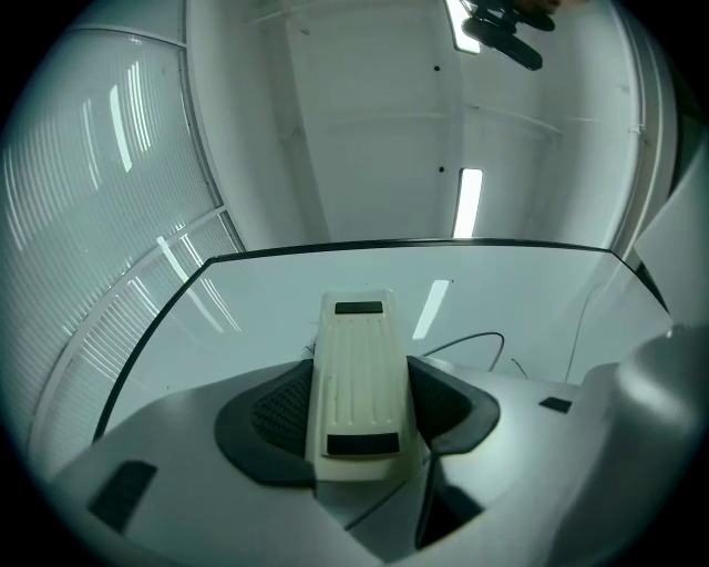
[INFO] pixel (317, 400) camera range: 7.4 cm
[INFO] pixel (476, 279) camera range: 18.6 cm
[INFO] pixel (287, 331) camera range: 14.7 cm
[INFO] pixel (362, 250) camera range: 24.8 cm
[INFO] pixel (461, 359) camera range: 12.8 cm
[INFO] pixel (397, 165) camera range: 151.2 cm
